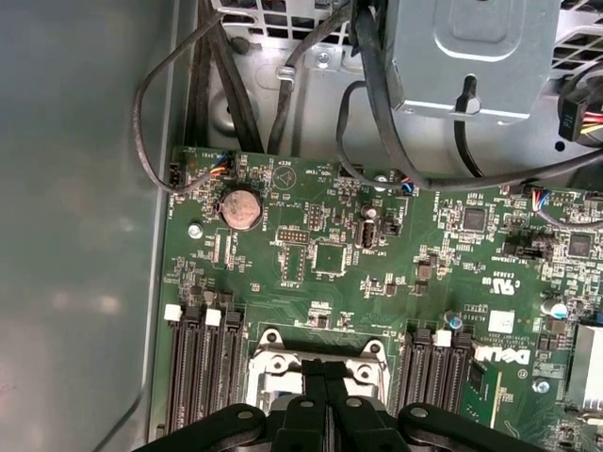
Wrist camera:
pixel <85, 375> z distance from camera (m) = 0.141
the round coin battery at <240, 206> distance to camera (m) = 0.191
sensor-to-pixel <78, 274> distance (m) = 0.130
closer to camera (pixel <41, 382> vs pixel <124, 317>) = pixel <41, 382>
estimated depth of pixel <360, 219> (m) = 0.193
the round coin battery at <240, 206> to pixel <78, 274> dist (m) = 0.082
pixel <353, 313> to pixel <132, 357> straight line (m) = 0.114
